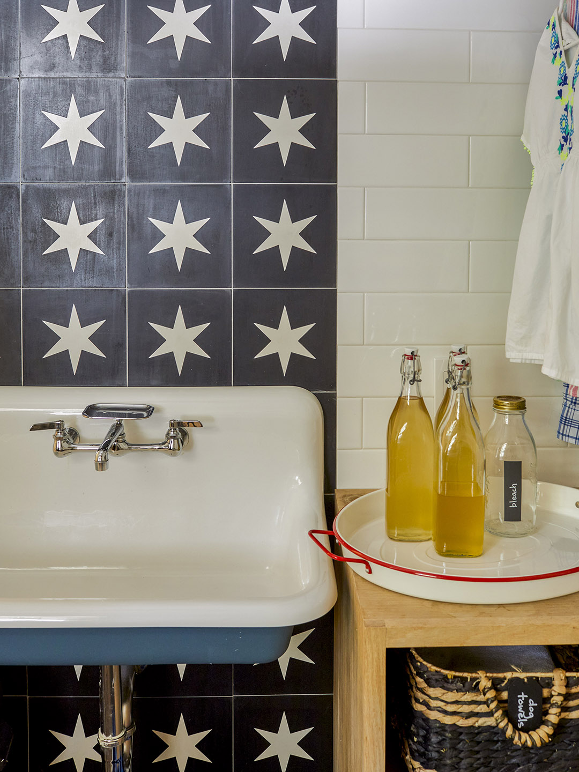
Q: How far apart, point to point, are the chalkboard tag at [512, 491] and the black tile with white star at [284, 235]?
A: 0.64m.
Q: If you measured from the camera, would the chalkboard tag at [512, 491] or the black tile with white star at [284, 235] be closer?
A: The chalkboard tag.
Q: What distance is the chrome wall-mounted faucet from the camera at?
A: 1.61m.
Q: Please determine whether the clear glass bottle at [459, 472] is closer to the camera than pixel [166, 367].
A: Yes.
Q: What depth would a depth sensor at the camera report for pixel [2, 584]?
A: 1.60m.
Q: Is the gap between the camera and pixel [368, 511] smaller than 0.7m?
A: No.
